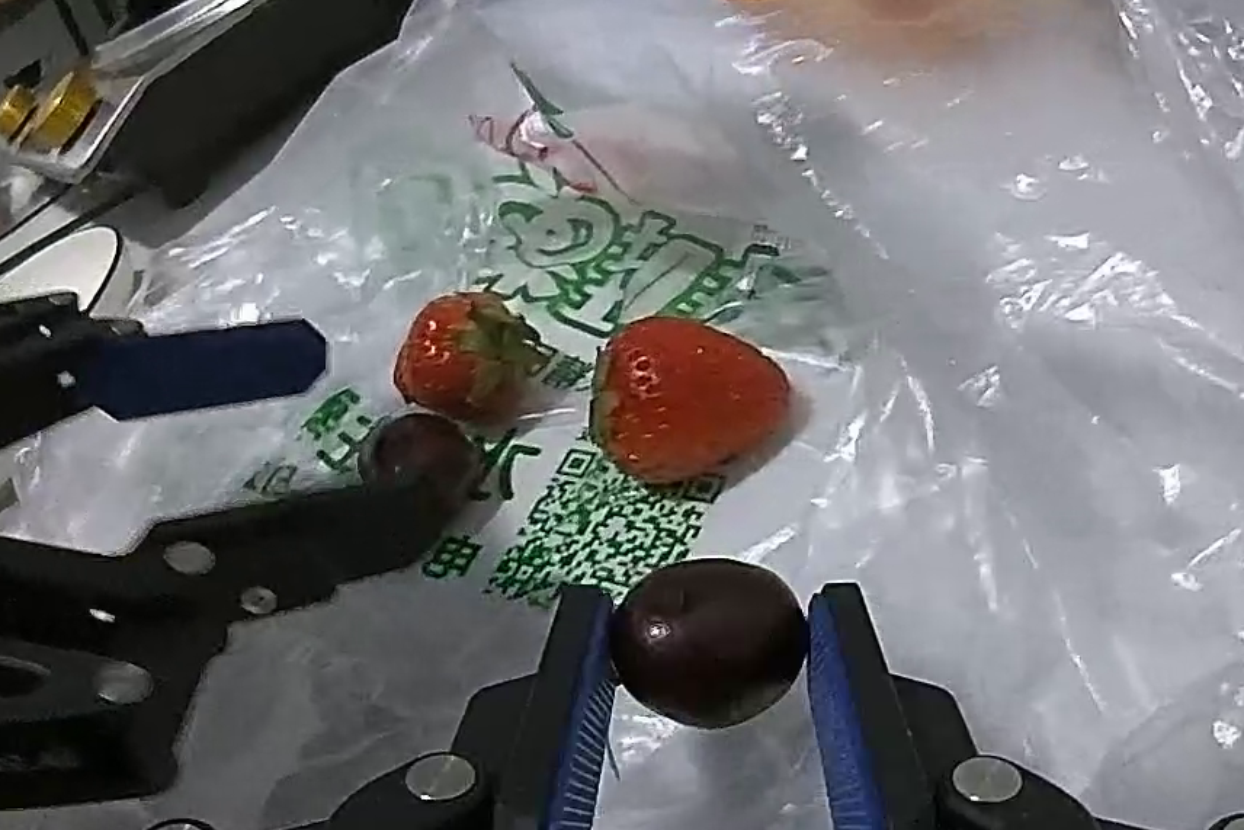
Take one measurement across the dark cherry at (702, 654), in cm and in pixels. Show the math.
True span ≈ 2.4 cm
Edges: (683, 726), (729, 560)
Apparent span = √((729 - 683)² + (726 - 560)²) = 172 px
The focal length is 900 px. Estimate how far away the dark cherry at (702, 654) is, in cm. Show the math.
Depth = focal length · true span / apparent span = 900 · 2.4 / 172 = 12.6 cm
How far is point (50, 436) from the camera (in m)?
0.26
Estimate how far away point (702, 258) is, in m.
0.24
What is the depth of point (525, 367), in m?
0.21
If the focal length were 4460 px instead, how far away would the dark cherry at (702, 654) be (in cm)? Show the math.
Depth = focal length · true span / apparent span = 4460 · 2.4 / 172 = 62.2 cm
